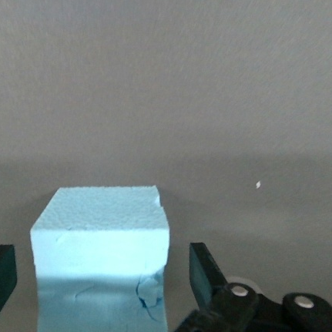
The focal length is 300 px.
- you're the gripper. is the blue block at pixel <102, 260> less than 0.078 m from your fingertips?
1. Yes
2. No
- 1
